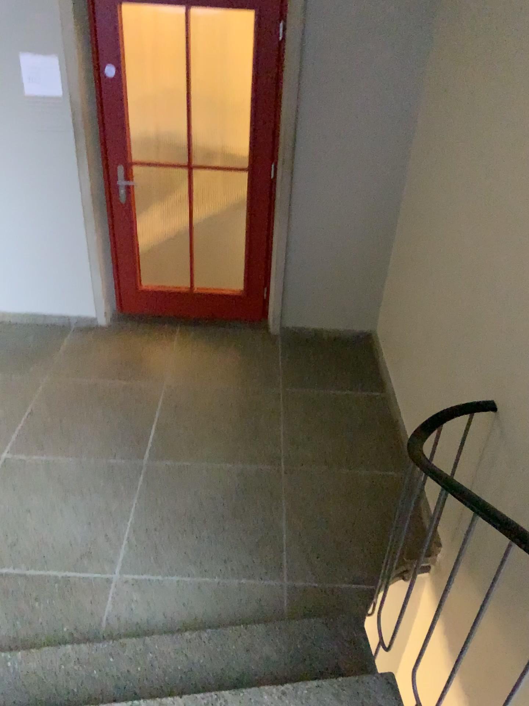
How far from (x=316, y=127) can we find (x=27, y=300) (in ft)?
7.44

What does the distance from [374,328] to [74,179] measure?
2.22 m

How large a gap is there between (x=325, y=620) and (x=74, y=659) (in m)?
0.94

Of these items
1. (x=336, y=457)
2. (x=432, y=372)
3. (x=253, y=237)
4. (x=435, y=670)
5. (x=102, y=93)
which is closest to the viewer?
(x=435, y=670)

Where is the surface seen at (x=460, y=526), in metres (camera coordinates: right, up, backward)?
(0.85, -0.78, -2.53)

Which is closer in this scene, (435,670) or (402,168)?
(435,670)

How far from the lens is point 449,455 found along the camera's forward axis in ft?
7.72

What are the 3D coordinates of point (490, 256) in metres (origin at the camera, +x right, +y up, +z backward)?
(0.88, 0.34, -2.26)

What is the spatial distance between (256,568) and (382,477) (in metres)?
0.88

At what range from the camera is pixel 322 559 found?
103 inches

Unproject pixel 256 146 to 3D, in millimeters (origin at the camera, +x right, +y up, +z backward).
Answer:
(-45, 1242, -3662)

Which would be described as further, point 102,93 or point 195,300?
point 195,300

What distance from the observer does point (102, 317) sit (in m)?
4.13

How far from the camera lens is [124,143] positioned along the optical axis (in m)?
3.65

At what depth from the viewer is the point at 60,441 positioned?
125 inches

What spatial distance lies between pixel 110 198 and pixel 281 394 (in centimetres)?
170

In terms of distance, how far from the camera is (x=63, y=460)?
9.99 ft

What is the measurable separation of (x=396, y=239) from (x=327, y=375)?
3.18 feet

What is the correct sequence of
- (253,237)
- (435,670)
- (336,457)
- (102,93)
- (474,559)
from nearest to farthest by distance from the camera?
1. (474,559)
2. (435,670)
3. (336,457)
4. (102,93)
5. (253,237)

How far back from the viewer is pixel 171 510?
2.82 metres

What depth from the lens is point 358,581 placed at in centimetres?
253

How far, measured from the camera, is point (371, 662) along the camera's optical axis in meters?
2.11

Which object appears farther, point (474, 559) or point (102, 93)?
point (102, 93)
